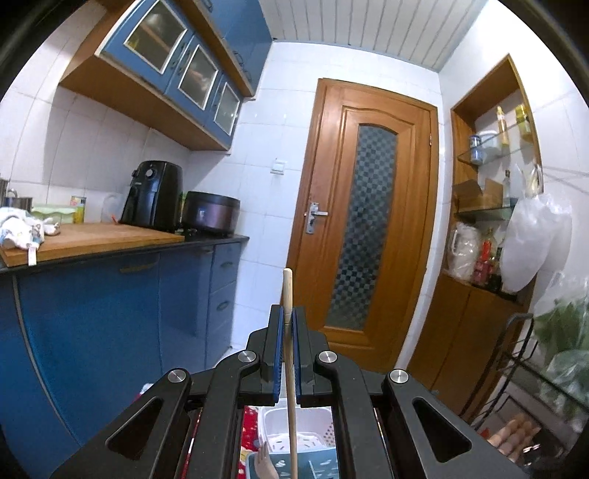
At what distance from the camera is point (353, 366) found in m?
0.07

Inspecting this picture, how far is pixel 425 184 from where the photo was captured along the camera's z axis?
1213 millimetres

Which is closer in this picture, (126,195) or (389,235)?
(126,195)

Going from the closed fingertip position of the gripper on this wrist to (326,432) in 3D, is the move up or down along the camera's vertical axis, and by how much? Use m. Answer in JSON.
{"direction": "down", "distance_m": 0.269}

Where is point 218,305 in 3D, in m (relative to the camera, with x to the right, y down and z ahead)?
(-0.384, 0.289, 1.169)

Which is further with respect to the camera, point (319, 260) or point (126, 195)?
point (319, 260)

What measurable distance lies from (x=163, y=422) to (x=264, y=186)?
1.39 metres

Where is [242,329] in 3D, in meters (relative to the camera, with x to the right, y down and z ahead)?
(-0.324, 0.527, 1.465)

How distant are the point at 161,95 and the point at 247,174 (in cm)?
78.9

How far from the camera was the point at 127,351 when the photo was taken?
483mm

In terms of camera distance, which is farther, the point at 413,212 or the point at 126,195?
the point at 413,212

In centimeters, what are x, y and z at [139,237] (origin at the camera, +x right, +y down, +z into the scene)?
(-40.8, -3.9, 52.1)

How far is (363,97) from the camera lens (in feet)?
3.92

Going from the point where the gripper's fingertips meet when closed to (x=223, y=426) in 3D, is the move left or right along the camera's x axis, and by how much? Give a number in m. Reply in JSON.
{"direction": "left", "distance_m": 0.018}

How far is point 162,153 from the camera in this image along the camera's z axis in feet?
3.62

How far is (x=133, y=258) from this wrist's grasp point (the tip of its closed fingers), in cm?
54.7

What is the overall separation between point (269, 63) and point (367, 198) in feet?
4.09

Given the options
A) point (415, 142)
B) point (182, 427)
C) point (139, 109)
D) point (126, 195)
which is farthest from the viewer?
point (415, 142)

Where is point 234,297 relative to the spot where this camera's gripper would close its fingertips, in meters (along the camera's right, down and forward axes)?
(-0.358, 0.263, 1.301)

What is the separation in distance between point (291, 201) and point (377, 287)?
0.75m

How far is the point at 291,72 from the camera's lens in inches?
49.05

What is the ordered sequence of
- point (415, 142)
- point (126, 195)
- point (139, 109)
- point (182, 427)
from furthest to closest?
point (415, 142) > point (126, 195) > point (139, 109) > point (182, 427)

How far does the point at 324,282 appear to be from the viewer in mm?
1345

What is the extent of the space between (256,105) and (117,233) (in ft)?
4.11

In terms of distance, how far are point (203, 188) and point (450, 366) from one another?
1.76 metres

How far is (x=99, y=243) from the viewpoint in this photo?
0.36 metres

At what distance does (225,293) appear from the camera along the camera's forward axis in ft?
4.06
